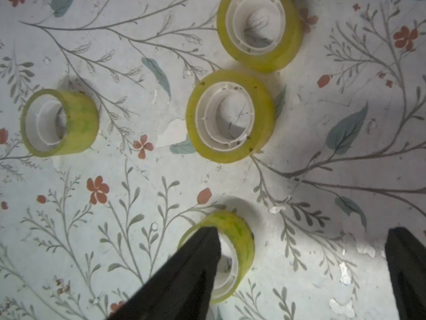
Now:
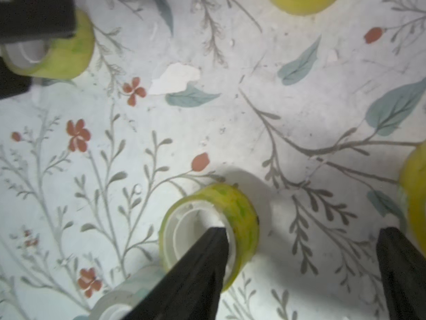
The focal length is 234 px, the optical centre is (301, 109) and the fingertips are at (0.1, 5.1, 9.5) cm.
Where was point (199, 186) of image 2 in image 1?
[205, 215]
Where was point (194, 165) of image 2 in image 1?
[200, 199]
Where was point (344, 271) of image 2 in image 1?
[326, 262]
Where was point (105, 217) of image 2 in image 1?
[128, 255]
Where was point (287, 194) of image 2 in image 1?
[275, 210]
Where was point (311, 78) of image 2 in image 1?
[282, 118]
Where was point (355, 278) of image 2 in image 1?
[335, 267]
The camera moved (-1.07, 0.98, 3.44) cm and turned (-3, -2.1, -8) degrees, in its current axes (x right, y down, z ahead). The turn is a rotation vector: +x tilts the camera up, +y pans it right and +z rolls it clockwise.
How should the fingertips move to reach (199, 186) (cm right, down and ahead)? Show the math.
Match in image 1: (205, 215)
Lens distortion: small
Without the rotation = (205, 215) rotated by (3, 2.1, 8) degrees = (204, 186)
Parallax in x = 204 - 199 = 5 px, too small to triangulate
Estimated depth: about 12.1 cm
Right of the camera: about -5.3 cm
Down from the camera: about 3.7 cm
Offset = (right, down, depth) - fingertips = (-5.3, 3.7, 12.1) - (0.1, 5.1, 9.5) = (-5.4, -1.4, 2.6) cm
Between the fingers? no
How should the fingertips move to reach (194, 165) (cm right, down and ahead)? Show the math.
Match in image 1: (200, 199)
Lens distortion: small
Without the rotation = (200, 199) rotated by (3, 2.1, 8) degrees = (201, 170)
Parallax in x = 201 - 194 = 7 px, too small to triangulate
Estimated depth: about 12.1 cm
Right of the camera: about -5.5 cm
Down from the camera: about 2.7 cm
Offset = (right, down, depth) - fingertips = (-5.5, 2.7, 12.1) - (0.1, 5.1, 9.5) = (-5.6, -2.4, 2.6) cm
Between the fingers? no
